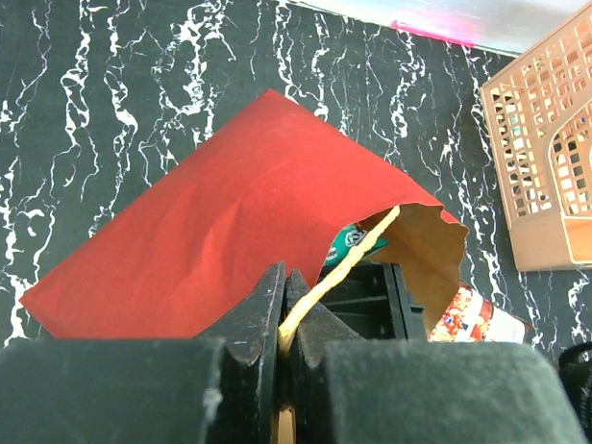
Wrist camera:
Input: the spot at pixel x=430, y=24 vs the spot at pixel x=374, y=277, which is further away
Output: the spot at pixel x=430, y=24
Input: Is it the spot at pixel x=505, y=251 or the spot at pixel x=10, y=110 that's farther from the camera?
Output: the spot at pixel x=505, y=251
Input: does the camera sit more than 90 centimetres from the spot at pixel x=61, y=108
Output: no
Input: Give the depth of the spot at pixel x=202, y=139 relative to the camera.
Output: 47.7 centimetres
Input: Estimate depth: the spot at pixel x=97, y=61.
Output: 46.3 centimetres
Input: So how far is the spot at pixel x=10, y=110 from the spot at pixel x=97, y=61?
Output: 11.5 centimetres
Input: how far between the spot at pixel x=505, y=251 and the spot at pixel x=374, y=277
Output: 45.9 centimetres
